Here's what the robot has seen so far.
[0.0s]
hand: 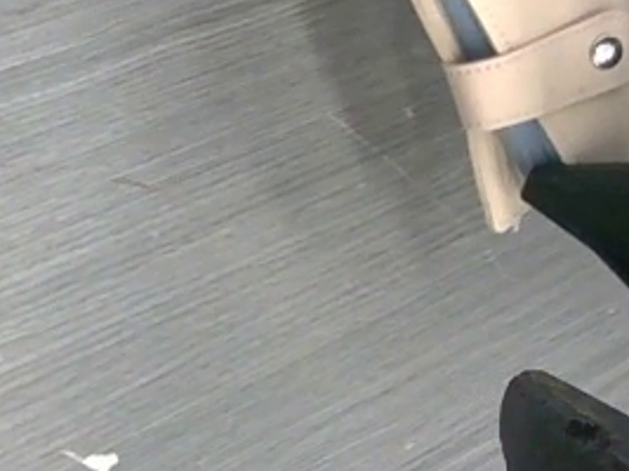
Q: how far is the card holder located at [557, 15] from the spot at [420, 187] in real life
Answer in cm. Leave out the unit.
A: 10.7
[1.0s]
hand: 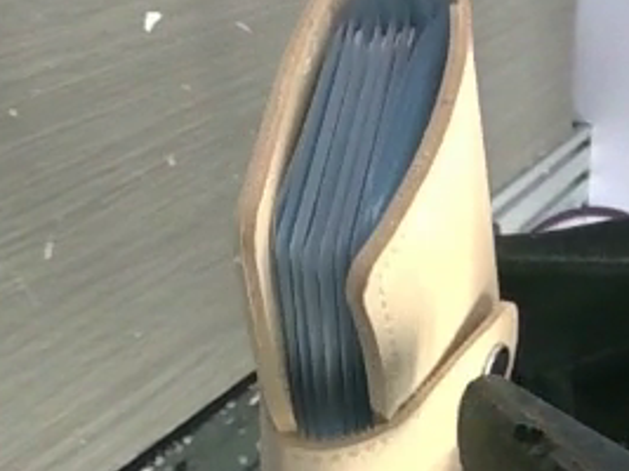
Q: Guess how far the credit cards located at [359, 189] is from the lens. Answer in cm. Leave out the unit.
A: 13.9
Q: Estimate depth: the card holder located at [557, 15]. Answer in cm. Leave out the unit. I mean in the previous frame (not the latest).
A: 29.3
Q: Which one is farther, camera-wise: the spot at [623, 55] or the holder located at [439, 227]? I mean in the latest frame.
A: spot at [623, 55]
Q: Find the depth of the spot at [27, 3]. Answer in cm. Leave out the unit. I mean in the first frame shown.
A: 29.6
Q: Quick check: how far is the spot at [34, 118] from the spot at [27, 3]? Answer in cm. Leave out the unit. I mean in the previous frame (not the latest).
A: 3.4
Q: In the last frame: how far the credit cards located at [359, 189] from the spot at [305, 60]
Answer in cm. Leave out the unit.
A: 2.3
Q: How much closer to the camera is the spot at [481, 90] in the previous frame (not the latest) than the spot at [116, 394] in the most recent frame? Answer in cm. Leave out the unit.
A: 14.6
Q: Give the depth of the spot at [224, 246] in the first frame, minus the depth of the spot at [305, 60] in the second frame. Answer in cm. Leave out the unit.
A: 19.7
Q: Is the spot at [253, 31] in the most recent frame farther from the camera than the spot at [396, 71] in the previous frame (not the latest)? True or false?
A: True.
